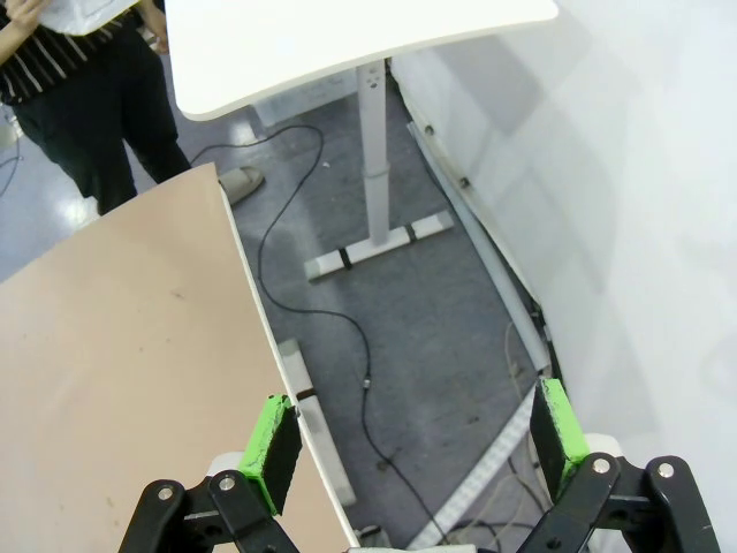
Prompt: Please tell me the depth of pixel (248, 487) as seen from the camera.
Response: I'd estimate 3.4 inches.

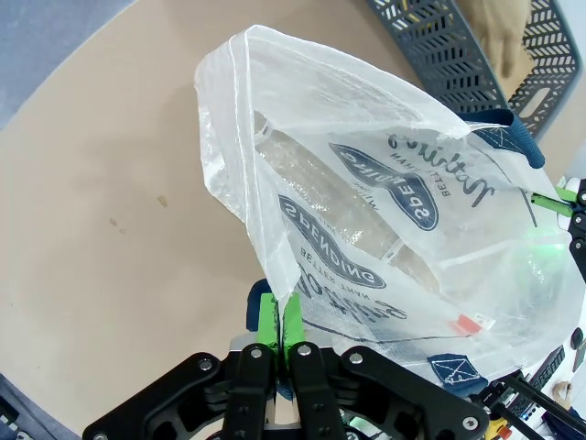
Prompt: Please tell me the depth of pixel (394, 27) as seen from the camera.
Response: I'd estimate 13.1 inches.

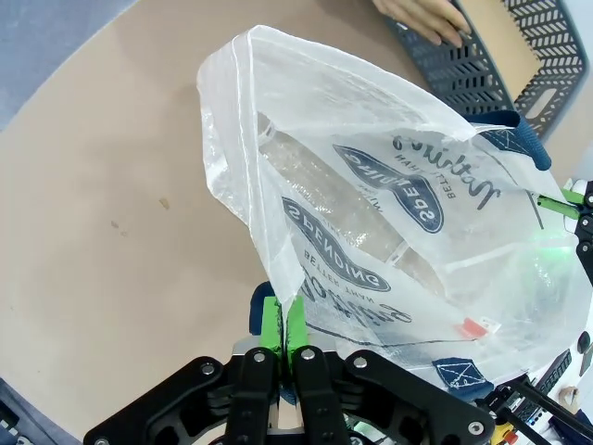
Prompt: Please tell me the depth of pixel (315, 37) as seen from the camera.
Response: I'd estimate 12.8 inches.

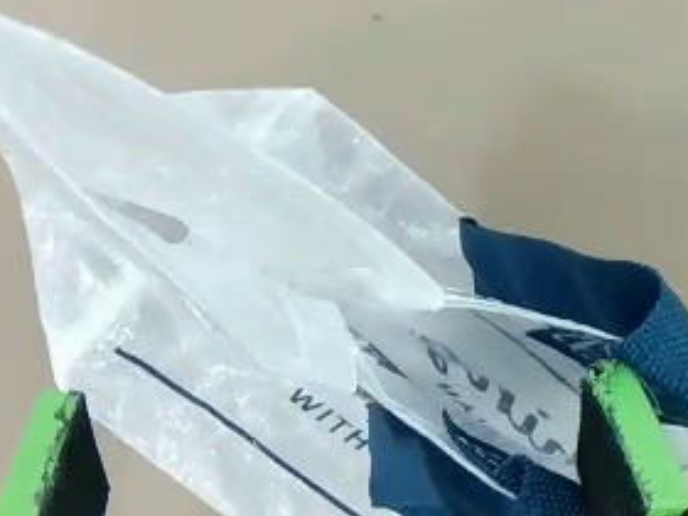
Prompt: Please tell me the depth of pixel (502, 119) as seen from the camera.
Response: I'd estimate 15.4 inches.

